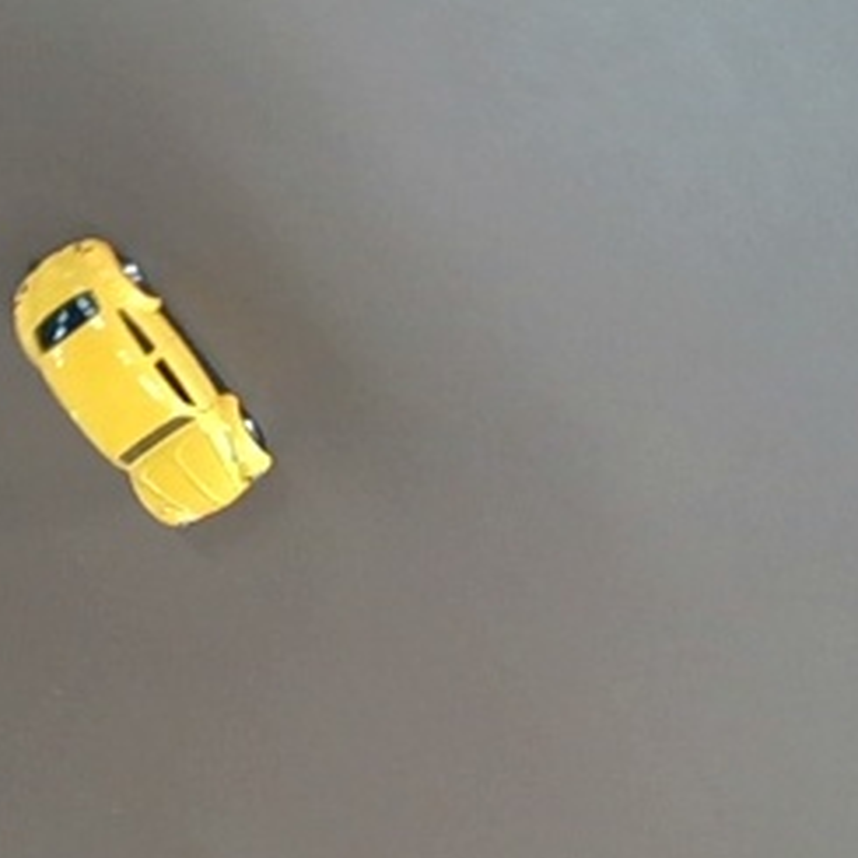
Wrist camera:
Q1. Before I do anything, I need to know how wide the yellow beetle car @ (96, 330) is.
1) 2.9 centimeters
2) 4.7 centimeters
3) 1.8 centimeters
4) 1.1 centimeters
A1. 2

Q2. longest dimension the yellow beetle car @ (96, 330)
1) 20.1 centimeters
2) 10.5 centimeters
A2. 2

